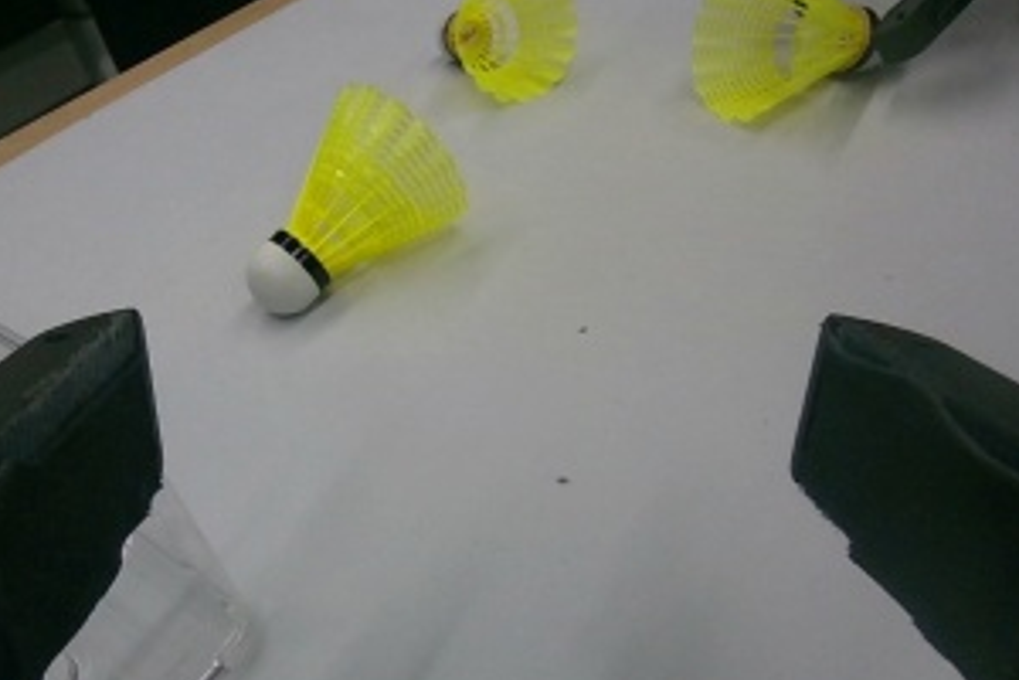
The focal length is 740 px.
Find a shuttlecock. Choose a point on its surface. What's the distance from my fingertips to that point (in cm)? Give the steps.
Where the fingertips would meet: at (460, 345), depth ≈ 10.8 cm
Shuttlecock: at (511, 28), depth ≈ 37.1 cm
Forward = object depth - fingertip depth = 37.1 - 10.8 = 26.3 cm
Right of the fingertips ≈ 3.7 cm
Down from the fingertips ≈ -17.2 cm
Distance = √(forward² + right² + down²) = √(26.3² + 3.7² + (-17.2)²) = 31.6 cm
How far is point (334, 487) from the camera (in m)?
0.211
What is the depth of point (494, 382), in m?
0.231
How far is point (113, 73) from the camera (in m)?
1.707
